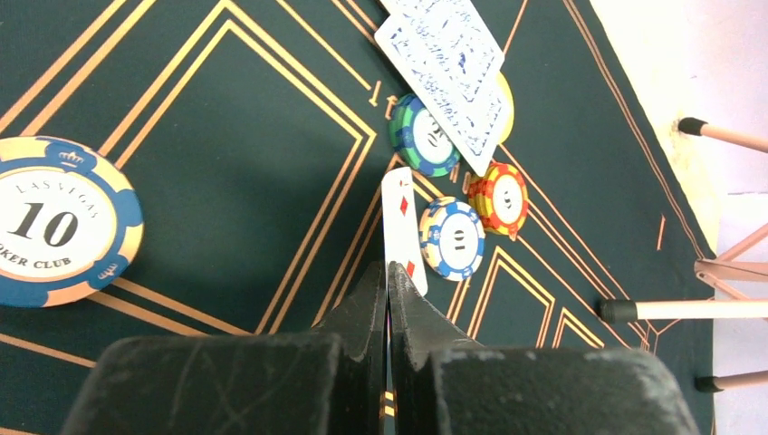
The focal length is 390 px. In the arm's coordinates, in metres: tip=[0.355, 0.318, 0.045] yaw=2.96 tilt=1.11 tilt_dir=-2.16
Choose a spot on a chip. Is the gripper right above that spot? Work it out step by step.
Chip: pixel (71, 217)
Where the gripper would land: (348, 291)
Gap right in the image ~ -0.095 m
Gap up in the image ~ 0.019 m
Image right, in the arm's axes = (cos(yaw), sin(yaw)) = (cos(2.96), sin(2.96)) = (-0.984, 0.181)
Image up, in the arm's axes = (-sin(yaw), cos(yaw)) = (-0.181, -0.984)
Move = gap right * image right + gap up * image up = -0.095 * (-0.984, 0.181) + 0.019 * (-0.181, -0.984) = (0.090, -0.036) m
New position = tip + move = (0.355, 0.318) + (0.090, -0.036) = (0.445, 0.282) m
Length of the move = sqrt(0.090**2 + (-0.036)**2) = 0.097 m
Lined up (within 0.02 m)? 0.097 >= 0.02, so no
